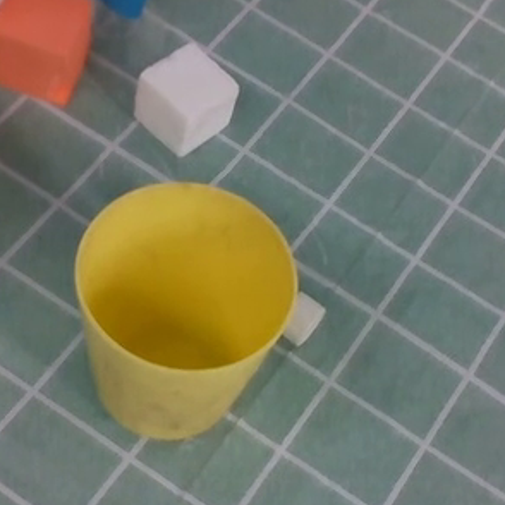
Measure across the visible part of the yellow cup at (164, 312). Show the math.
Physical span ≈ 7.9 cm
Endpoints: (85, 328), (297, 287)
Apparent span = √((297 − 85)² + (328 − 287)²) = 216 px
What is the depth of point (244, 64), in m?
0.534
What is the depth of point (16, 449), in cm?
41.5
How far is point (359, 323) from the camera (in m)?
0.471
